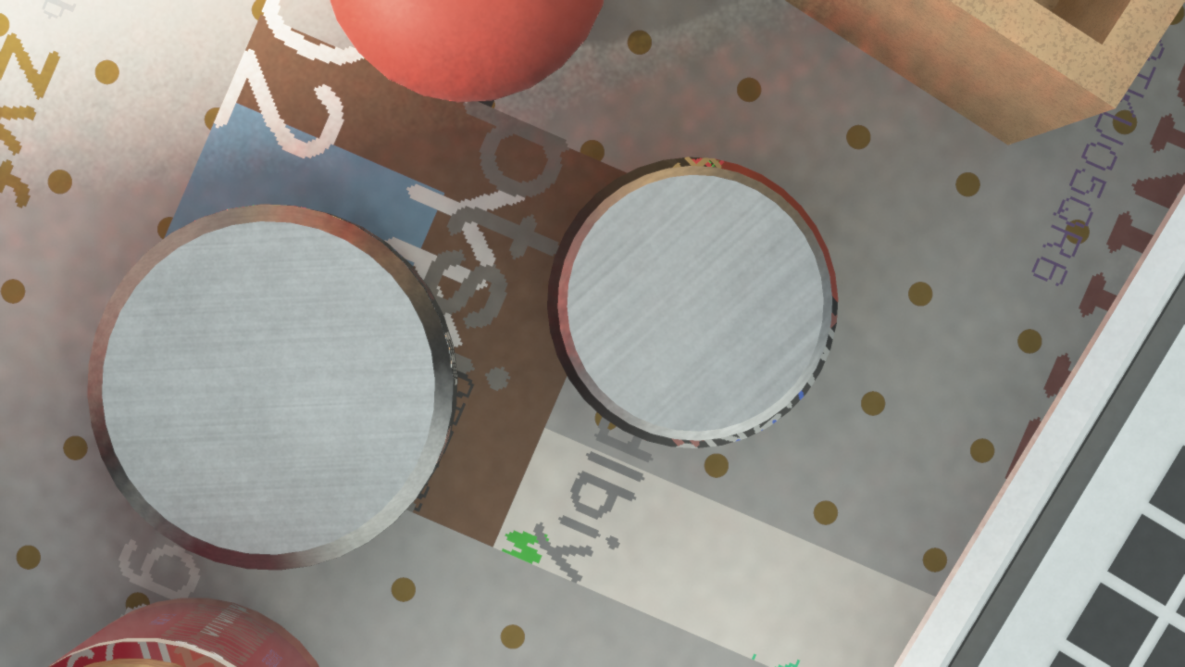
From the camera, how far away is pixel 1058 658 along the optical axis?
0.813 metres

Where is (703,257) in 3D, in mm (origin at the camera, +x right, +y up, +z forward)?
(23, 16, 722)

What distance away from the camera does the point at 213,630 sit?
760 mm

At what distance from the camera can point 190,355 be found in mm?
790

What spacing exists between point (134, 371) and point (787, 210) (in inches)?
6.51

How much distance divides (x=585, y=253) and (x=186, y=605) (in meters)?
0.146

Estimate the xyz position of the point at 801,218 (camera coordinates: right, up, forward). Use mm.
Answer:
(44, 24, 723)

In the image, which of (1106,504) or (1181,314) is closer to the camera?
(1181,314)

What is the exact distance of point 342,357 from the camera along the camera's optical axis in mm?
790

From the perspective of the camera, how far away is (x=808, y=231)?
723mm

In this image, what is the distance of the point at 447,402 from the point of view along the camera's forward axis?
793mm

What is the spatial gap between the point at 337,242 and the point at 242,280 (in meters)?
0.024

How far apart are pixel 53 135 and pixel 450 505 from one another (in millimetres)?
131

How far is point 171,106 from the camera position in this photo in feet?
2.703

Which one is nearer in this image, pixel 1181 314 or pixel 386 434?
pixel 1181 314

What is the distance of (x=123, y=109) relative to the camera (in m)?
0.824

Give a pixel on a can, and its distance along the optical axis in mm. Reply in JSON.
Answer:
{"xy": [271, 386], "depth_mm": 790}
